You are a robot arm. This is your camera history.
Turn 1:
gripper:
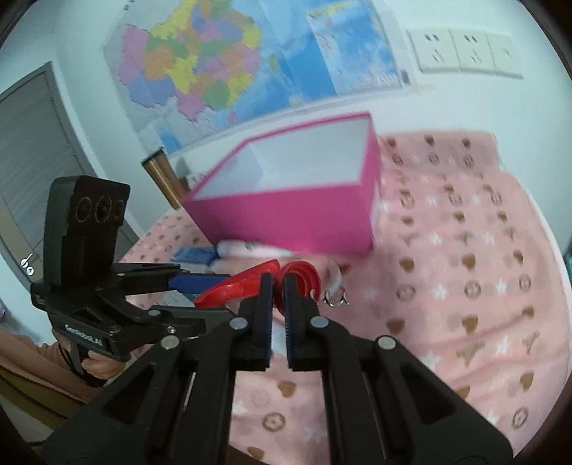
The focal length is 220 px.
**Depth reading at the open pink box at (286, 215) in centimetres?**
approx. 26.0 cm

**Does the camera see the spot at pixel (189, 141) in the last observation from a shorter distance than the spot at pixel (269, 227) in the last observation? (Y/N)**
N

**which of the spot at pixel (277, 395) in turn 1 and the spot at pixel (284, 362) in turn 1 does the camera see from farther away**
the spot at pixel (284, 362) in turn 1

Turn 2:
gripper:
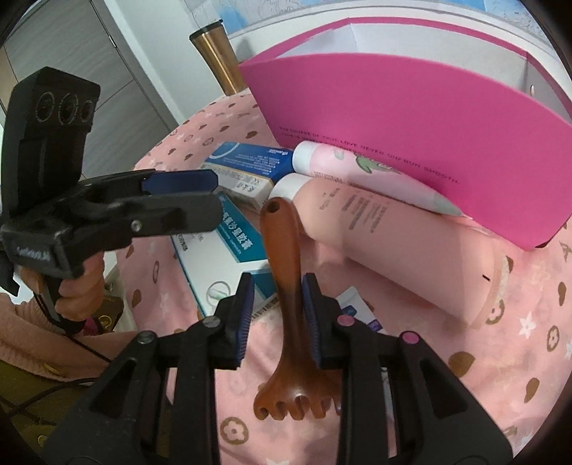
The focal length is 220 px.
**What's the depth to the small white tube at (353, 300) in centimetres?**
approx. 12.0 cm

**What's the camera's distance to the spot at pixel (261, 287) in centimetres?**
approx. 13.0 cm

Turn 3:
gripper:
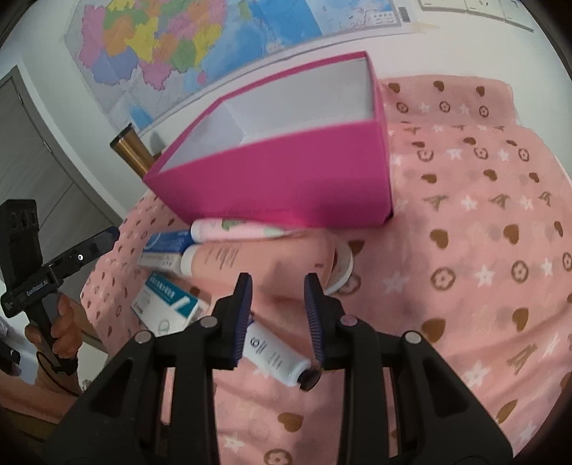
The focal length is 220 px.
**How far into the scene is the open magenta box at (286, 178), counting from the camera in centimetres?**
approx. 17.4 cm

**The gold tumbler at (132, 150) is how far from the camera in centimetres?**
approx. 47.4 cm

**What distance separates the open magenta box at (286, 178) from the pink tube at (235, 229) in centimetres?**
approx. 7.7 cm

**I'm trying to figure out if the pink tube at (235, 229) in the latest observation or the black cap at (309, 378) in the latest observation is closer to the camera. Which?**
the black cap

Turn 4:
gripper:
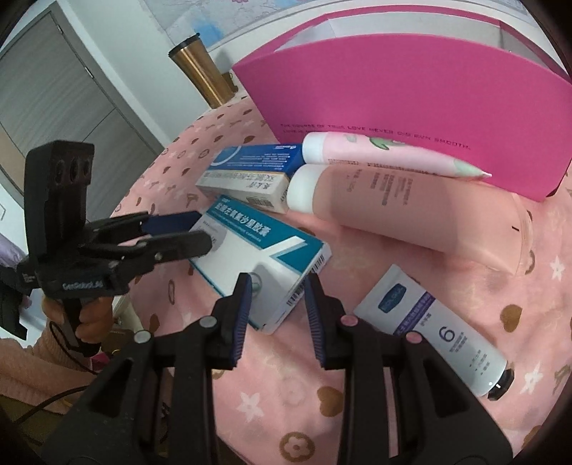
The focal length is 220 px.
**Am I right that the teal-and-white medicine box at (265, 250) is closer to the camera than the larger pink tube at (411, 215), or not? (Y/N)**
N

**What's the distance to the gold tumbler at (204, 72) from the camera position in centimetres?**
approx. 39.2 cm

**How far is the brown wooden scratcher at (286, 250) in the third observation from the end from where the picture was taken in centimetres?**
approx. 12.3 cm

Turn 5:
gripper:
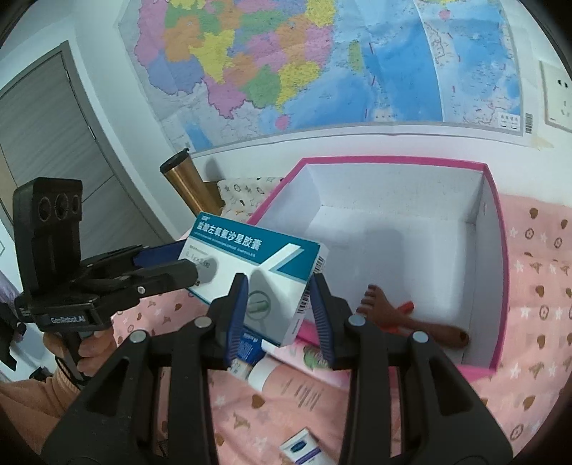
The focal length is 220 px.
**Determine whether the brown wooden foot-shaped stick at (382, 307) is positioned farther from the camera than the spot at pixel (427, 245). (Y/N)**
N

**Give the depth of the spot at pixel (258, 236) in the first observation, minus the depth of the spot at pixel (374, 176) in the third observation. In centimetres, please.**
17.6 cm

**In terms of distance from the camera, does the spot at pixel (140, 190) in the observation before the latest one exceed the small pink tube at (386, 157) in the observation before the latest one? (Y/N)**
Y

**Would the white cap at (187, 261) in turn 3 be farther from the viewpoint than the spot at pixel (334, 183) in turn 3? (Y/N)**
Y

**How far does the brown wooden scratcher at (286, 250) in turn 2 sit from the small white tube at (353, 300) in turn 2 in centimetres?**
approx. 5.1 cm

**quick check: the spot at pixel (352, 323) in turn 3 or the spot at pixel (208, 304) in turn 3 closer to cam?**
the spot at pixel (352, 323) in turn 3

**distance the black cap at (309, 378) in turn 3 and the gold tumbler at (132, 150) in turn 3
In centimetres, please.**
approx. 62.2 cm

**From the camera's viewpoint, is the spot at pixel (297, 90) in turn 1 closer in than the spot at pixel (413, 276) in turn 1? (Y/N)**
N

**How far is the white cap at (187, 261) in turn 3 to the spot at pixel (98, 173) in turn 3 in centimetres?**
approx. 132.2 cm

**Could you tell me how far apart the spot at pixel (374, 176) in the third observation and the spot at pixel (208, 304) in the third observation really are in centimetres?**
approx. 19.5 cm

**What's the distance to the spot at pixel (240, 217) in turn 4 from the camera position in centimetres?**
approx. 17.0 cm

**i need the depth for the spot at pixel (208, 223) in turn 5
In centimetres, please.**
approx. 17.3 cm

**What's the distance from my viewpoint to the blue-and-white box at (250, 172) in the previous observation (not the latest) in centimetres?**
approx. 18.8 cm

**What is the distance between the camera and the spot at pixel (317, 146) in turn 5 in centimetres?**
approx. 37.3 cm

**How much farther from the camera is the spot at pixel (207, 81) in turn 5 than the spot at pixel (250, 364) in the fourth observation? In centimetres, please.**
27.9 cm

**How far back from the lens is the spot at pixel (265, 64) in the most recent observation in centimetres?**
approx. 30.2 cm

